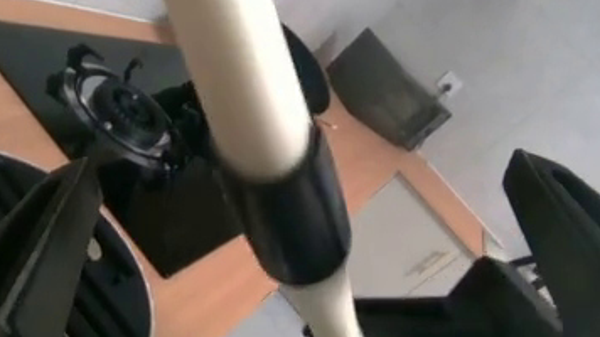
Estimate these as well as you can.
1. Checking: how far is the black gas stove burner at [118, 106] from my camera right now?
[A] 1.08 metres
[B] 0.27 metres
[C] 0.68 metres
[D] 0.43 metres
[C] 0.68 metres
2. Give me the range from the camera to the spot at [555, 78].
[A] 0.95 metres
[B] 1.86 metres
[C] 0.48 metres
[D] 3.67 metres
[B] 1.86 metres
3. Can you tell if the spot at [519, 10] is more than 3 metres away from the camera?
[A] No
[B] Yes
[A] No
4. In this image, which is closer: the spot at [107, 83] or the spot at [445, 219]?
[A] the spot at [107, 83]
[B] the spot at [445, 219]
[A] the spot at [107, 83]
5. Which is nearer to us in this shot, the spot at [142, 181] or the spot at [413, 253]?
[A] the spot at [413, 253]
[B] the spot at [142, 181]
[B] the spot at [142, 181]
